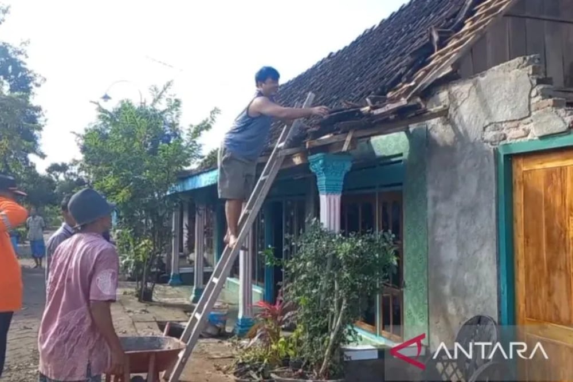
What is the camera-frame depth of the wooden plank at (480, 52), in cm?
546.1
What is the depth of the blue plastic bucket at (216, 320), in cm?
850.0
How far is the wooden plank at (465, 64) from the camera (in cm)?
544.1
